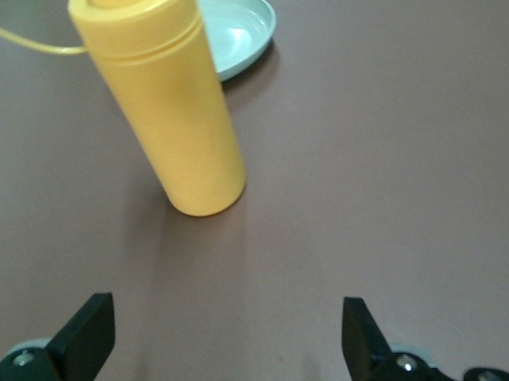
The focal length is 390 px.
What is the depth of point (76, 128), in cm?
38.6
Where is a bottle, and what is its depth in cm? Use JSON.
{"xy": [133, 9], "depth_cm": 17.4}
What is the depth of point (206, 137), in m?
0.240
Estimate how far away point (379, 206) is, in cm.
27.4
